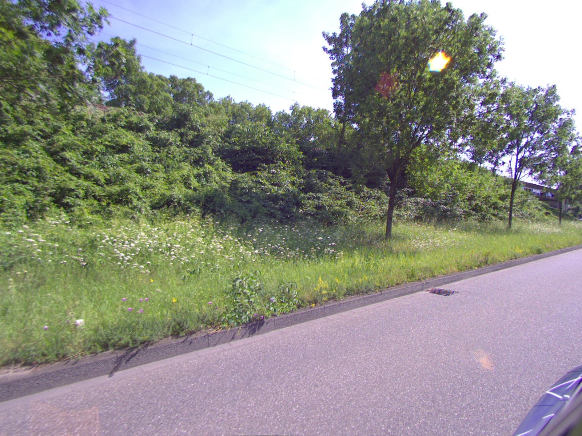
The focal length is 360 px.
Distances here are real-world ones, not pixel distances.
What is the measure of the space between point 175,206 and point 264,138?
750cm

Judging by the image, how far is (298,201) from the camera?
1531 cm

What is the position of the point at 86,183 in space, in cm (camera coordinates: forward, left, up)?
(990, 584, 95)

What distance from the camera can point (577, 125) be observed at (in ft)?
77.7

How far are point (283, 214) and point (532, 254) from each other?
29.0 ft

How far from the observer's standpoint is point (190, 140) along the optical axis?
16.8m

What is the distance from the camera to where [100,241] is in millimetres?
6734

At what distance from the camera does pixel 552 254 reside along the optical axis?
567 inches

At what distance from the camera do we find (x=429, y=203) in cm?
2435

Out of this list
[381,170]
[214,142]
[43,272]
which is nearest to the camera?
[43,272]

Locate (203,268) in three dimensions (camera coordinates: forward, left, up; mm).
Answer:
(6903, 1695, -947)

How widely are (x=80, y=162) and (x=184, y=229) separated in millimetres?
5793

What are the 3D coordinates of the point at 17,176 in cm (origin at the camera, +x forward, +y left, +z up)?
(900, 716, 103)

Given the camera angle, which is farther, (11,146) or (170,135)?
(170,135)

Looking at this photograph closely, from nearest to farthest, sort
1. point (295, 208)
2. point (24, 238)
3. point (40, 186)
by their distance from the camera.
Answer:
point (24, 238)
point (40, 186)
point (295, 208)

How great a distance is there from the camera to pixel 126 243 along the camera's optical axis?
296 inches

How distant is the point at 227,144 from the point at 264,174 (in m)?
2.20

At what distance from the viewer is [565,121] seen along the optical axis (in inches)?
848

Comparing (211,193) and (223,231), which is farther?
(211,193)

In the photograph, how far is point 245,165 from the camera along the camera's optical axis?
54.7 feet

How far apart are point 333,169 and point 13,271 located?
18.4 metres

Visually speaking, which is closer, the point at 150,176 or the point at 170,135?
the point at 150,176

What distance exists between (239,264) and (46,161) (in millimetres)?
7639
